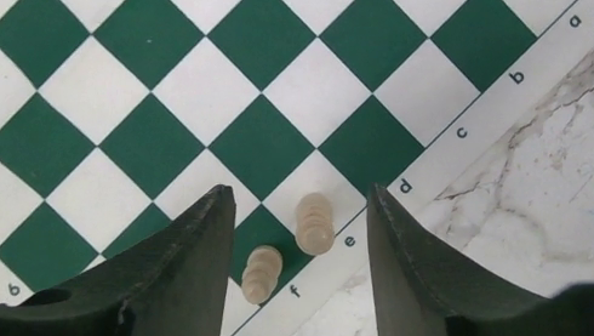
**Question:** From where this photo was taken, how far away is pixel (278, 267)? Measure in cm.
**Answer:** In camera coordinates, pixel (278, 267) has a depth of 25.2 cm.

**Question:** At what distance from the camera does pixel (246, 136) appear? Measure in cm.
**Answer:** The estimated depth of pixel (246, 136) from the camera is 25.0 cm.

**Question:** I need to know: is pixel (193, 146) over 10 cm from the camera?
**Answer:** yes

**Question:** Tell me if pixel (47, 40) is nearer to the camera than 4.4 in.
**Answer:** no

